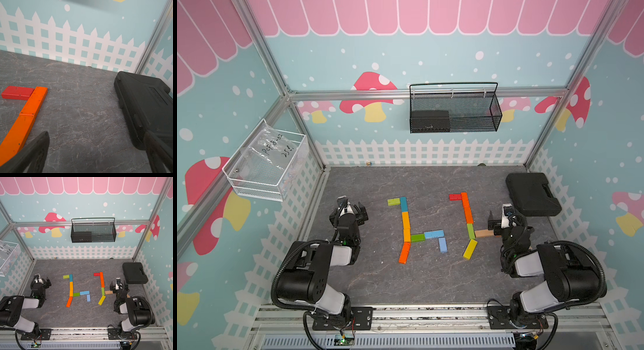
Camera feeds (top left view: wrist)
**In the left-right direction, how far is the orange block located at [34, 103] from the fingers?**
15.0 centimetres to the left.

**In the left-right direction, how far is the black case located at [163, 112] from the fingers?**
15.6 centimetres to the right.

**Would the gripper still be short of the orange block located at [34, 103] after advancing 20 centimetres in the direction it points? (Y/N)**
N.

